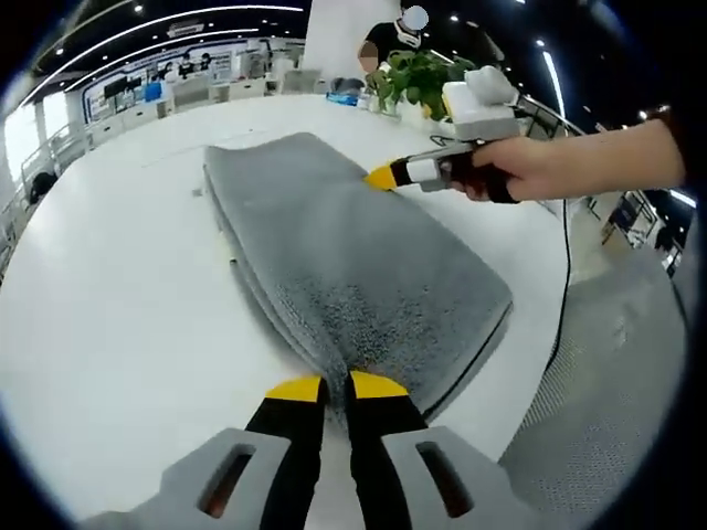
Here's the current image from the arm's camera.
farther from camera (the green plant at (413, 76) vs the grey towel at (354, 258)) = the green plant
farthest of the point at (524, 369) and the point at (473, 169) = the point at (473, 169)
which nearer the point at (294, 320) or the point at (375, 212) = the point at (294, 320)
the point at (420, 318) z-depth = 5.8 inches
